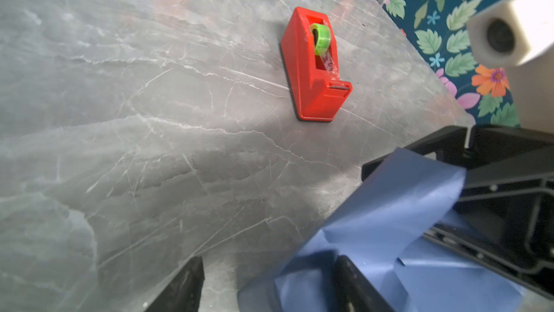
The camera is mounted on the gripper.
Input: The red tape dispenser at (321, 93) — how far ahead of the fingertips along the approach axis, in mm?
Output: 204 mm
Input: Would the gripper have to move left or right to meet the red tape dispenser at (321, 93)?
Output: Right
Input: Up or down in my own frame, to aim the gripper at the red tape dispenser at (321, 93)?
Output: Up
